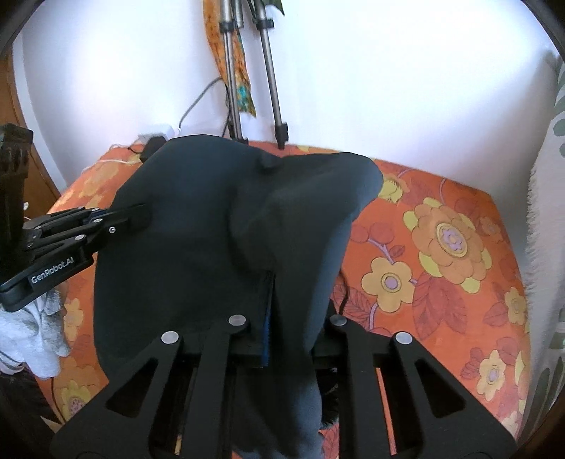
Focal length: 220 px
Query: In terms of distance to the camera, which is greater: the point at [299, 94] or the point at [264, 322]?
Result: point at [299, 94]
Query: How far does the camera sit from the point at [400, 274], in centimeters? Leave out the unit.
Result: 23.0
Query: In this picture, how far from the camera is the pants at [212, 219], in centimeters? Leave out the unit.
Result: 14.5
Query: How far away from the viewer does the point at [374, 315] sit, in centimeters? Leave out the unit.
Result: 20.1
Query: What's the distance to the point at [299, 93] from the camera position, in centimeters? Leave out the unit.
Result: 34.5
Query: How far away does the point at [371, 257] sit from the point where this was shot, in centimeters? Leave out the unit.
Result: 24.8
Query: How far off is the pants at [212, 219] from the point at [372, 86], in centimeters? Leave out the unit.
Result: 34.9
